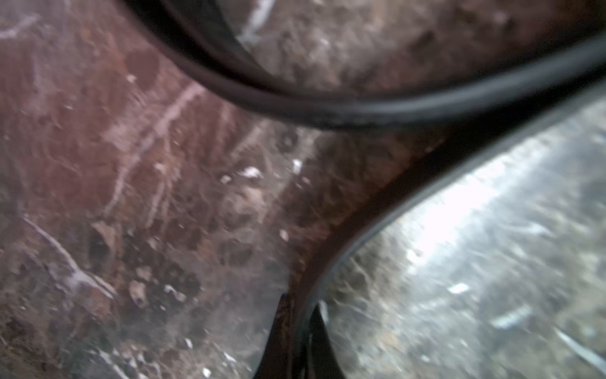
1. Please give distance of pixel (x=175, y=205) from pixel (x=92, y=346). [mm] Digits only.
133
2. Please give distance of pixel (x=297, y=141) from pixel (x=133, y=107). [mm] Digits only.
75
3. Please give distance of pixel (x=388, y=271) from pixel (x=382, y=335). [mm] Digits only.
31
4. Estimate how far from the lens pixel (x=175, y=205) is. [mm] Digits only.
102
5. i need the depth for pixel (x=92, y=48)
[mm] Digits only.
91
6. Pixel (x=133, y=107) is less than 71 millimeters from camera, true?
No
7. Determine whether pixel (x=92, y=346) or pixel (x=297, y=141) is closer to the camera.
pixel (x=297, y=141)
